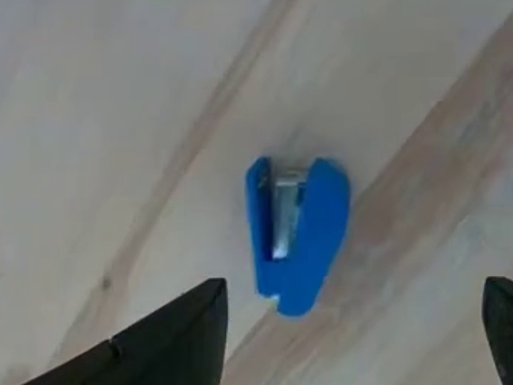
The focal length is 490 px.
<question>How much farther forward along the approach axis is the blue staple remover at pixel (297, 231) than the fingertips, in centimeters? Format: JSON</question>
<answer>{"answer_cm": 2.6}</answer>
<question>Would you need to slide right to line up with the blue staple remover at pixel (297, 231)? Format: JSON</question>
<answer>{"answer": false}</answer>
